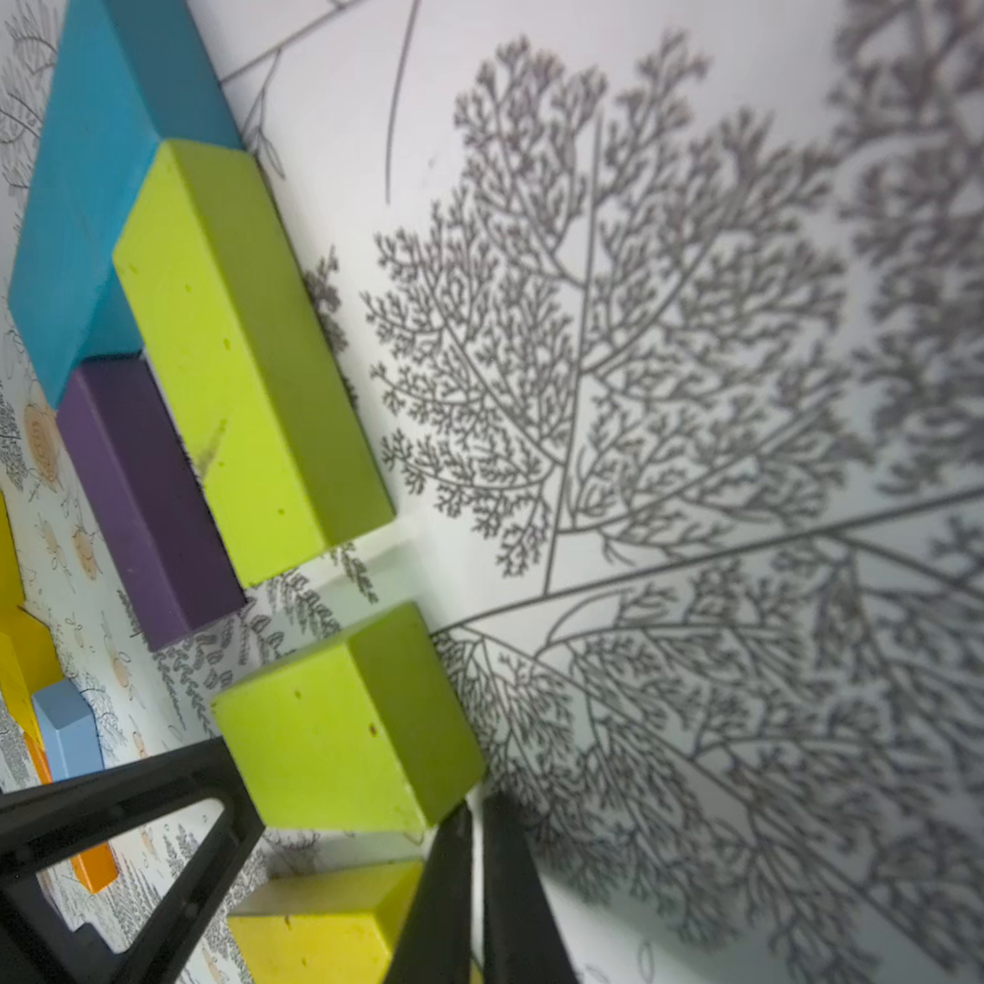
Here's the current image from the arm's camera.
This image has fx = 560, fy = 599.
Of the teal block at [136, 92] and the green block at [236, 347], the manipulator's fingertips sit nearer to the green block.
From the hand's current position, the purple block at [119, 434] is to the left.
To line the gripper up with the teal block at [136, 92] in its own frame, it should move 4.9 centimeters left and 10.1 centimeters up.
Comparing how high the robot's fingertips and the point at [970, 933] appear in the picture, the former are higher.
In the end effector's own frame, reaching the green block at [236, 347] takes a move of 3.5 centimeters left, 7.1 centimeters up and 2.0 centimeters forward.
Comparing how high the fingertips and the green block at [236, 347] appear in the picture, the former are lower.
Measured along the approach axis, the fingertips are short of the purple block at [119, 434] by 5.4 centimeters.
